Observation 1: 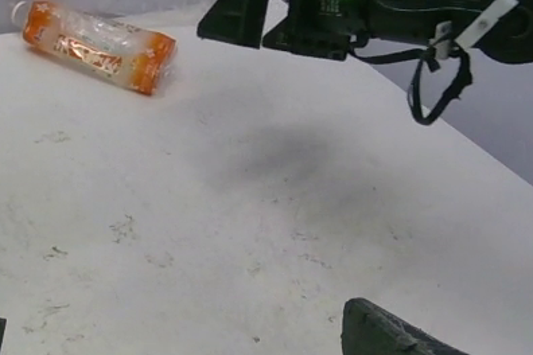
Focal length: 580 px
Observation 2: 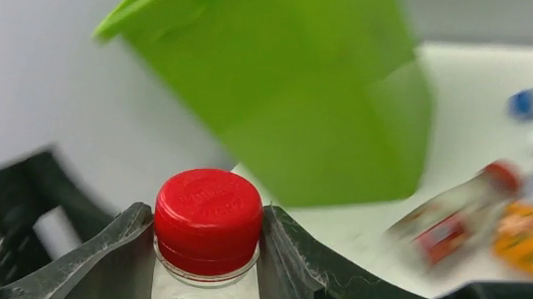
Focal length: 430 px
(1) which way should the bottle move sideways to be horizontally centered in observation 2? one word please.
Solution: Left.
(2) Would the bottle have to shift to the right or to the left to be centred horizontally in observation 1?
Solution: Right.
